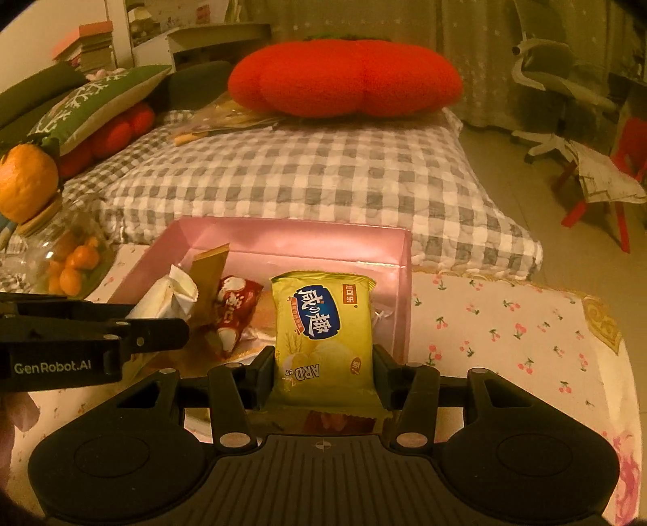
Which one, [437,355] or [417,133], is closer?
[437,355]

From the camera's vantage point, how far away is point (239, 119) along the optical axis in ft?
1.406

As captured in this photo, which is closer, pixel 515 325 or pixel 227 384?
pixel 227 384

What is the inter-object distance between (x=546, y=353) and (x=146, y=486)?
274 millimetres

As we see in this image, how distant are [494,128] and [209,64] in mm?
1685

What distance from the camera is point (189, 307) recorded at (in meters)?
0.163

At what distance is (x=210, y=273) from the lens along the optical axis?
244 mm

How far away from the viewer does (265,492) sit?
0.042 m

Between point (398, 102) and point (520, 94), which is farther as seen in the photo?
point (520, 94)

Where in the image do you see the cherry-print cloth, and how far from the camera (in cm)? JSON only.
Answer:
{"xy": [505, 323], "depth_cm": 22.6}

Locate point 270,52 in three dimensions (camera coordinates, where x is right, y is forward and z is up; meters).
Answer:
(-0.080, 0.346, 0.332)

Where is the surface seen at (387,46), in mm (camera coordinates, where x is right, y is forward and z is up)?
(84, 310, 312)

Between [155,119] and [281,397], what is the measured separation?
0.834 m

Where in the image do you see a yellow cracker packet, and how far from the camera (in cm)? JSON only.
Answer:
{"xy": [323, 323], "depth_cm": 13.4}

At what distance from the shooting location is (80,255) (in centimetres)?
28.7

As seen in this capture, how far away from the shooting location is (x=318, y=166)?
30.4 cm

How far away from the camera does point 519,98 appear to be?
1.265 meters

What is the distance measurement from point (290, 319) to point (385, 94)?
0.316 metres

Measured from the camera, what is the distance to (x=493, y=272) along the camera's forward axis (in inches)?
10.63
